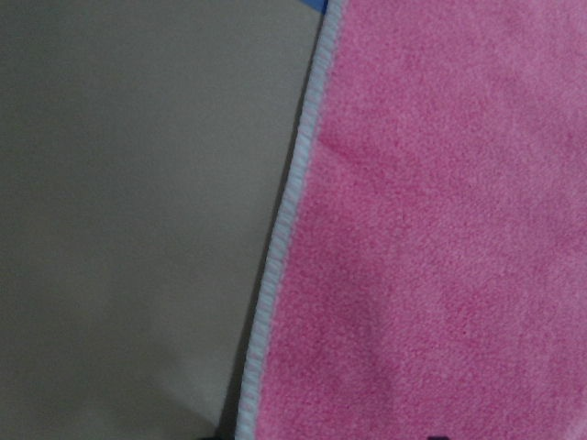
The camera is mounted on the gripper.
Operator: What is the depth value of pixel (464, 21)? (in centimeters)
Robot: Pixel (464, 21) sits about 17.9cm away.
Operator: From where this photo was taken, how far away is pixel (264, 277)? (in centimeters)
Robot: 15.0cm.
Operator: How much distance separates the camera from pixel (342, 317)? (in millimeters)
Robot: Roughly 158mm from the viewpoint.
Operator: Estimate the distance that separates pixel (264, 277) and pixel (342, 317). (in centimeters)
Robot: Best guess: 3.4cm.
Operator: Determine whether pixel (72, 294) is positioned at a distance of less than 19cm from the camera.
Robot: yes
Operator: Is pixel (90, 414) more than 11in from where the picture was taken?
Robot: no
